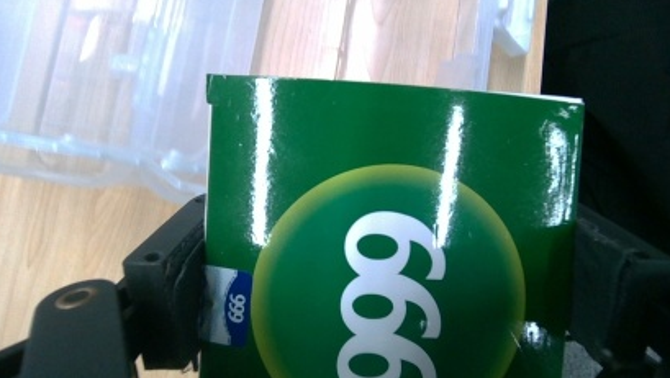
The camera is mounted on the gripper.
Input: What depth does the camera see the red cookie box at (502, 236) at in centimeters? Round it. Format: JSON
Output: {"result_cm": null}
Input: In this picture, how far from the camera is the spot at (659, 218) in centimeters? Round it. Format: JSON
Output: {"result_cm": 28}
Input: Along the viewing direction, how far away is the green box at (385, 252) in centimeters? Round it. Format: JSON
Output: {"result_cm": 7}
